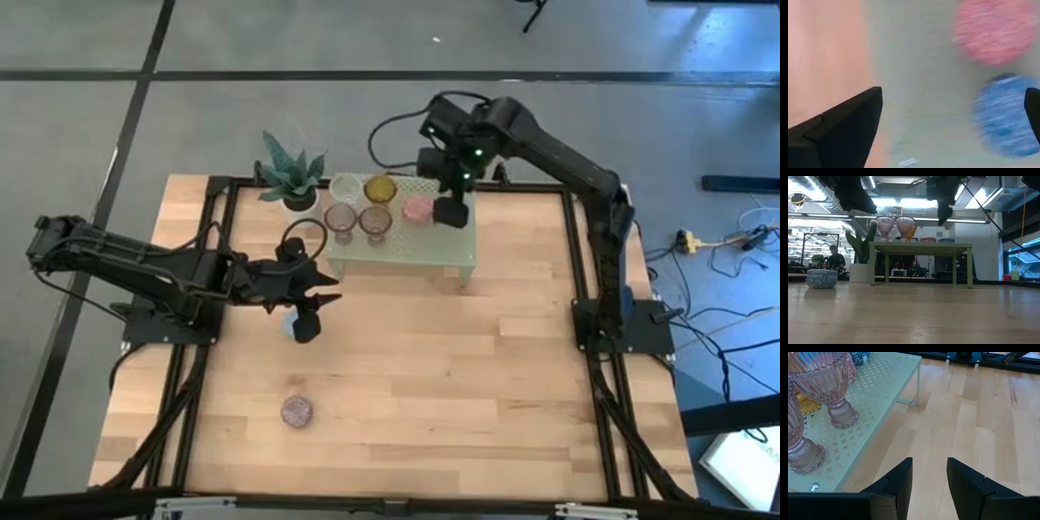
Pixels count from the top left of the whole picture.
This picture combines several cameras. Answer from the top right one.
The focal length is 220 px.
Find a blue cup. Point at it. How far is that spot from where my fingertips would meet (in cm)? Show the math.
Where the fingertips would meet: at (956, 97), depth ≈ 10.9 cm
Blue cup: at (1007, 116), depth ≈ 19.9 cm
Ahead = object depth − fingertip depth = 19.9 − 10.9 = 9.0 cm
Right of the fingertips ≈ 5.5 cm
Down from the fingertips ≈ 3.2 cm
Distance = √(ahead² + right² + down²) = √(9.0² + 5.5² + 3.2²) = 11.0 cm
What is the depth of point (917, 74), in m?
0.344
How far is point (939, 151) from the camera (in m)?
0.346
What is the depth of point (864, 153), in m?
0.087
